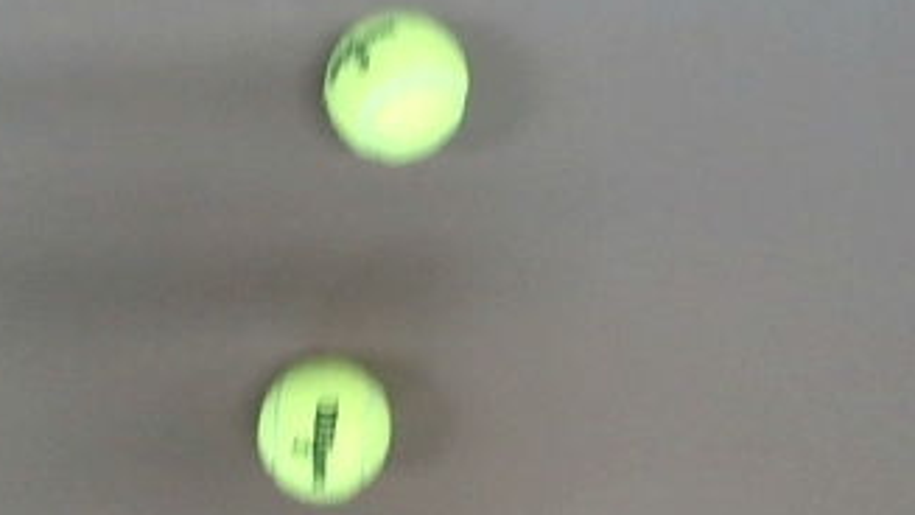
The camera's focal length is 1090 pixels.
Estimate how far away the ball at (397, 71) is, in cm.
52.0
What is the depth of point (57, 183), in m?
0.568
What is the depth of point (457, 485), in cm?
61.1
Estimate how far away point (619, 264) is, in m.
0.575
